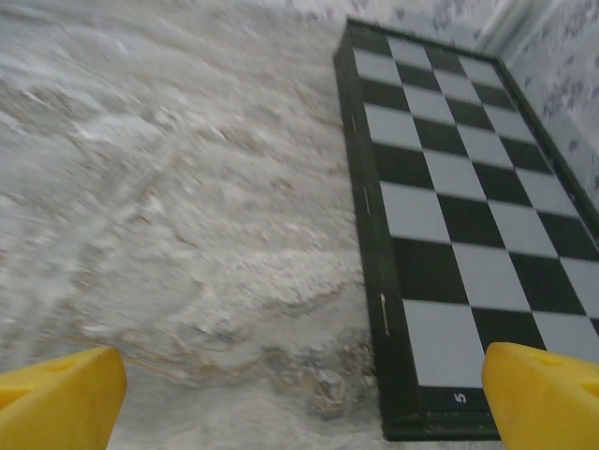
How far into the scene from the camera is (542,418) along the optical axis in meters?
0.07

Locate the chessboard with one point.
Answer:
(468,216)

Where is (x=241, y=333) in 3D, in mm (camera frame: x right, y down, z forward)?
(-31, 58, 195)

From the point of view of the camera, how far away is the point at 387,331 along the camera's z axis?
192 mm

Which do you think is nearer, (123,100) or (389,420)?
(389,420)

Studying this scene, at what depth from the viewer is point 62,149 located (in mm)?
232

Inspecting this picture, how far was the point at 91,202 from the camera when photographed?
8.51 inches

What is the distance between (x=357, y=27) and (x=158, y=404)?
35.2 cm

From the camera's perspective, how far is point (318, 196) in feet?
0.87

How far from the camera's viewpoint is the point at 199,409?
0.17 metres

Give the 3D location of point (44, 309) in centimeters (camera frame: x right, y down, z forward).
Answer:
(-12.5, 4.1, 17.7)

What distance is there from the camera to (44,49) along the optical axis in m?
0.28

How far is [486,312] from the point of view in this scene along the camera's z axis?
19.4 centimetres

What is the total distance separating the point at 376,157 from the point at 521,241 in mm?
108

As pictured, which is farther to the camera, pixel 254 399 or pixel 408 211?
pixel 408 211

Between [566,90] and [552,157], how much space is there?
0.537 feet

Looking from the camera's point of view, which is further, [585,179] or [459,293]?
[585,179]

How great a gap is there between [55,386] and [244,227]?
0.549ft
